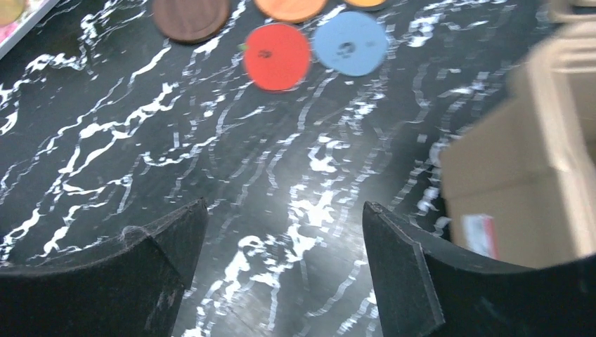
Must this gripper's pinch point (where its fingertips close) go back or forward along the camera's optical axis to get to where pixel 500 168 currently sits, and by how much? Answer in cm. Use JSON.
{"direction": "forward", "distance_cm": 6.7}

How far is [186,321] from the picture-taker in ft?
0.965

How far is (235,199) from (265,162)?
1.97 inches

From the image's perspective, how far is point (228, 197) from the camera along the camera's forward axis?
31.9 cm

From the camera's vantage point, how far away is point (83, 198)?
31.7 cm

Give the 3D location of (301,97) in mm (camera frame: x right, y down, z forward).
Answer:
(4, -83, 343)

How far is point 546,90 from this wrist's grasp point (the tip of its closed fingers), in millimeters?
154

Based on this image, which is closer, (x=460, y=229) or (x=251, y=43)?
(x=460, y=229)

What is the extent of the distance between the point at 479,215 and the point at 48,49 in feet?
1.596

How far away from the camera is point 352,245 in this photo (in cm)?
31.1

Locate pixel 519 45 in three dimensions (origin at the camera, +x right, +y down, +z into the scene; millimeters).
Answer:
(265, -151, 361)

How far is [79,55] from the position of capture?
1.146 ft

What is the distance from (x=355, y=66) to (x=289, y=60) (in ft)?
0.254

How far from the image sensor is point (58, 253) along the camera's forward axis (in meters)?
0.305

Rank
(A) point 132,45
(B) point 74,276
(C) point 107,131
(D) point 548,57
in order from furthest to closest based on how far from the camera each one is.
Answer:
(A) point 132,45
(C) point 107,131
(D) point 548,57
(B) point 74,276

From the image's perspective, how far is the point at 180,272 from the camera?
11.4cm

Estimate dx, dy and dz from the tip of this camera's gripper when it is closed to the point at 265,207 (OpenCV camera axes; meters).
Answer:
(-0.027, 0.020, 0.168)

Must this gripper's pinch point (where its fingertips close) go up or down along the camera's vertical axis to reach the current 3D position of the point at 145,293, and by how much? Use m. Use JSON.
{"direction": "down", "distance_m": 0.018}

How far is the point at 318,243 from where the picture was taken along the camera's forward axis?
1.020 feet

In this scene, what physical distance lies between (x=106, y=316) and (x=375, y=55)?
0.357 m

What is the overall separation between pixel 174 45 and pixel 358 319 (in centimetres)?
35.9

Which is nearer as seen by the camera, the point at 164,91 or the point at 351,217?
the point at 351,217

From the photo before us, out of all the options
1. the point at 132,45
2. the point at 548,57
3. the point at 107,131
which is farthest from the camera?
the point at 132,45

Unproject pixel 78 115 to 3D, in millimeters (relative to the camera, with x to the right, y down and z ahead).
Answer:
(-245, -62, 335)

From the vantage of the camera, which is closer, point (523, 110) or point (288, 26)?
point (523, 110)

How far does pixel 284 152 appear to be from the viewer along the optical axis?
33.0 centimetres

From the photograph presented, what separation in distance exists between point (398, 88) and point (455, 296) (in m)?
0.320
